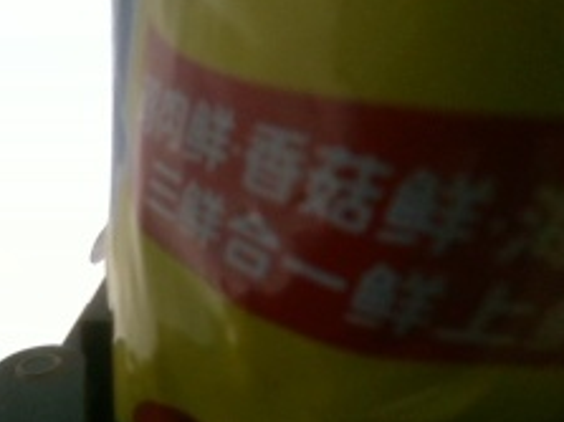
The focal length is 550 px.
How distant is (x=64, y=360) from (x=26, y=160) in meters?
0.286

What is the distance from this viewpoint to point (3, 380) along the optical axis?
0.070 meters

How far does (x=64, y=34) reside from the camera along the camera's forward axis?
295 millimetres

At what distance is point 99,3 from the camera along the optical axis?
0.310m

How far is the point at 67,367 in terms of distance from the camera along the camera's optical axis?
0.240 ft

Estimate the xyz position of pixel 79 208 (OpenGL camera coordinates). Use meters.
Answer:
(-0.156, 0.002, -0.415)

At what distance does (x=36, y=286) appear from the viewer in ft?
1.390

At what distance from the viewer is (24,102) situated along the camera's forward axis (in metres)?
0.293

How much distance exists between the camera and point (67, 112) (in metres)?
0.341

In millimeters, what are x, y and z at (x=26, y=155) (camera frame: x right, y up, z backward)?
(-154, 33, -323)

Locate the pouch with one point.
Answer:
(451, 233)

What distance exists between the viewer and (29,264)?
39.7cm
